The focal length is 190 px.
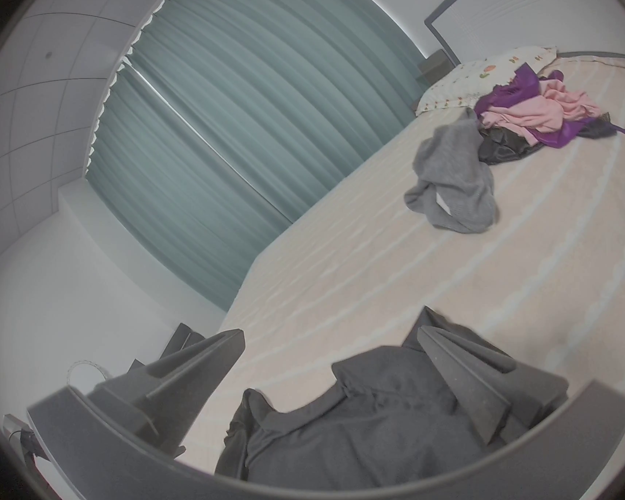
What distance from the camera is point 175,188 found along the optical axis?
1539mm

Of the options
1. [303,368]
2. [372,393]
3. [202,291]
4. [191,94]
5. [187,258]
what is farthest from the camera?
[202,291]

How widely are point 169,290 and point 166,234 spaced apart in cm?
67.4

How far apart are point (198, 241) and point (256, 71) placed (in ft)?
5.39

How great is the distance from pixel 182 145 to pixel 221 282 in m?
1.50

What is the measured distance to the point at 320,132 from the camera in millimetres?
1230

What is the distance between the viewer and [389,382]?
17.5 cm

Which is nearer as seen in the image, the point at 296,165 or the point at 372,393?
the point at 372,393

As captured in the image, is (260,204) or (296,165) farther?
(260,204)

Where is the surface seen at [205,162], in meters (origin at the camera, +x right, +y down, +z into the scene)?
(-0.917, -0.725, 1.395)

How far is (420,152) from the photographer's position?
0.28 meters

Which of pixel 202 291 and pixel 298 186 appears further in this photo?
pixel 202 291

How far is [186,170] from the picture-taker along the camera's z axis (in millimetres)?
1442

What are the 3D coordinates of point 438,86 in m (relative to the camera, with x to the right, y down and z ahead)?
(0.610, -0.799, 0.610)

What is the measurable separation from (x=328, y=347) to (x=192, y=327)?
2345 millimetres

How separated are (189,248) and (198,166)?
3.048 ft

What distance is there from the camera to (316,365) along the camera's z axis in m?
0.30

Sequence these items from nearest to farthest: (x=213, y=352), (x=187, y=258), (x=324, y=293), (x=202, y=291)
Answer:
(x=213, y=352), (x=324, y=293), (x=187, y=258), (x=202, y=291)

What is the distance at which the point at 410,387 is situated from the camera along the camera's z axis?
161 millimetres

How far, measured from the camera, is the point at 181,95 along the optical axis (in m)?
1.09

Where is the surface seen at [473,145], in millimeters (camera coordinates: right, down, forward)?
(287, -185, 238)

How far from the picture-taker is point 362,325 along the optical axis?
28.8cm

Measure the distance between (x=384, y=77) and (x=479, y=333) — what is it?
160.8 centimetres
